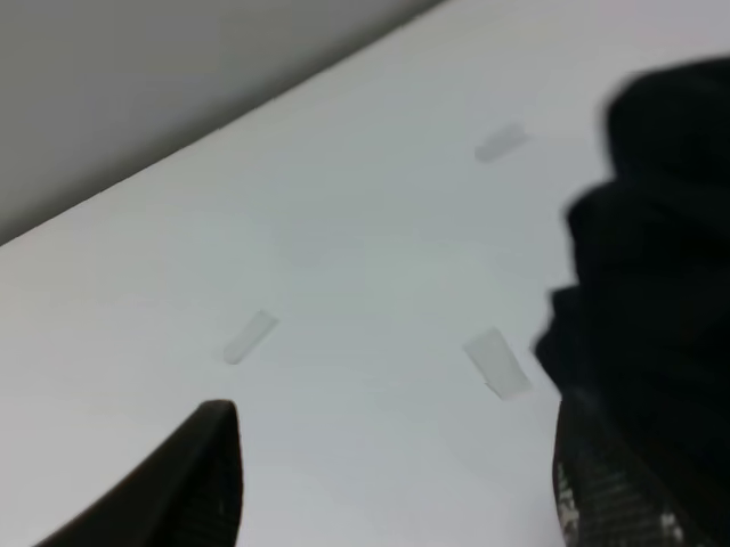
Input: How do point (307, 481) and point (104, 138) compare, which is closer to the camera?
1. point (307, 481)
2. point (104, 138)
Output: 1. point (307, 481)
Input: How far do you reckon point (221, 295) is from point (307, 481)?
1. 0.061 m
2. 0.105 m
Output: 2. 0.105 m
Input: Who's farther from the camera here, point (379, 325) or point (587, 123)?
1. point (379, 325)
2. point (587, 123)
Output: 2. point (587, 123)
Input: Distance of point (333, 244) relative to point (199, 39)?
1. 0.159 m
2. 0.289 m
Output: 1. 0.159 m
